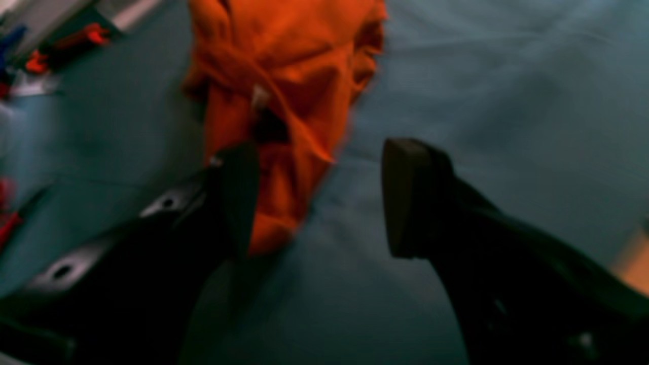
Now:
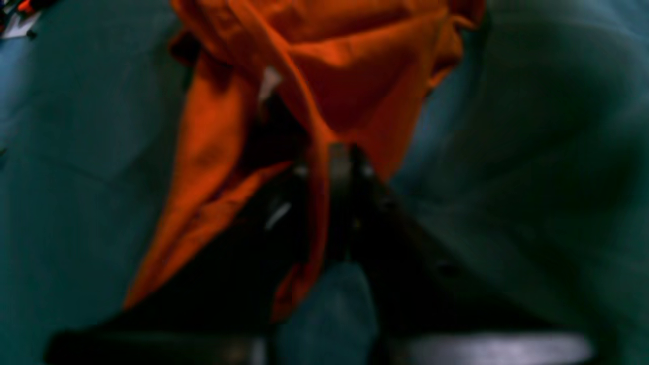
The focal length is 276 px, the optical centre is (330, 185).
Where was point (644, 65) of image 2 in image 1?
[480, 62]
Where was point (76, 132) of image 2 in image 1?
[113, 158]
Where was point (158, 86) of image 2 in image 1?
[174, 118]
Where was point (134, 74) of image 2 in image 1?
[154, 113]
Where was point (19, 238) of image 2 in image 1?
[75, 239]
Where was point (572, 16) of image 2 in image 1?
[437, 41]
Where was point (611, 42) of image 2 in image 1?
[460, 52]
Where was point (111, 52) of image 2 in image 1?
[133, 101]
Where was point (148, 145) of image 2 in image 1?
[172, 158]
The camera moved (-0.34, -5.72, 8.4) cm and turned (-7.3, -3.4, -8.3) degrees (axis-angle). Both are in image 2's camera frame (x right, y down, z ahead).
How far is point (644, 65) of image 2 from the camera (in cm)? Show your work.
In image 1: (480, 62)
Lens distortion: too large to triangulate
Estimated depth ≈ 15.1 cm
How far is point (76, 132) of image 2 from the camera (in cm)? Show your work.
In image 1: (113, 158)
Lens distortion: small
With the camera's turn undone = (113, 158) rotated by (7.3, 3.4, 8.3) degrees = (141, 94)
Parallax in x = 141 − 76 = 65 px
Pixels from centre = 141 − 330 = -189 px
Depth = (focal length × move right − pixels from centre × move ahead) ÷ parallax = (276 × (-0.34) − (-189) × 8.4) ÷ 65 = (-93.84 − (-1587.6)) ÷ 65 = 1493.76 ÷ 65 = 23.0 cm
